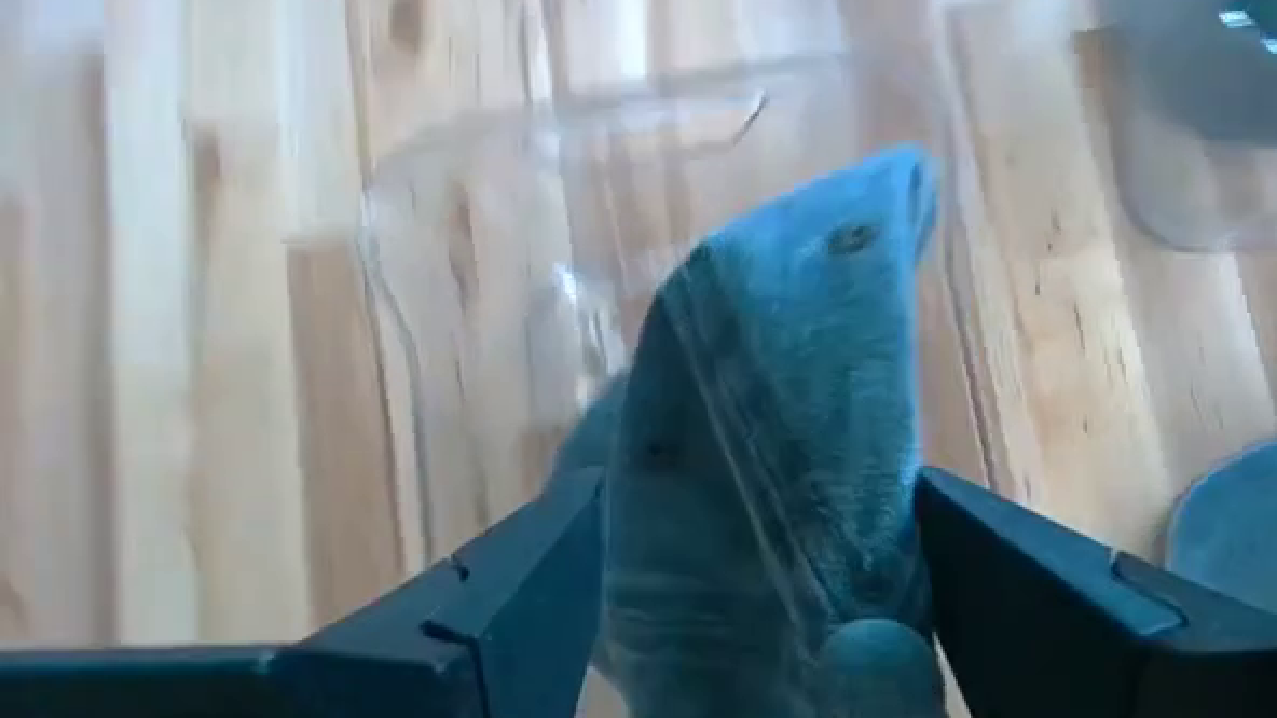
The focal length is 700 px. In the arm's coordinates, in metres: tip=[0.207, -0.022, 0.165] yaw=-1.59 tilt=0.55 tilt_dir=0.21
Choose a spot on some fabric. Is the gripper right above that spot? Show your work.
Fabric: at (799, 460)
Spot straight below the gripper: (765, 493)
Gap right in the image ≈ 0.005 m
Gap up in the image ≈ 0.005 m
Image right, in the arm's axes = (cos(yaw), sin(yaw)) = (cos(-1.59), sin(-1.59)) = (-0.019, -1.000)
Image up, in the arm's axes = (-sin(yaw), cos(yaw)) = (1.000, -0.019)
Move = gap right · image right + gap up · image up = 0.005 · (-0.019, -1.000) + 0.005 · (1.000, -0.019) = (0.005, -0.005) m
Goal = tip + move = (0.207, -0.022) + (0.005, -0.005) = (0.212, -0.027) m
Length of the move = √(0.005² + (-0.005)²) = 0.007 m
Lined up (within 0.02 m)? 0.007 < 0.02, so yes
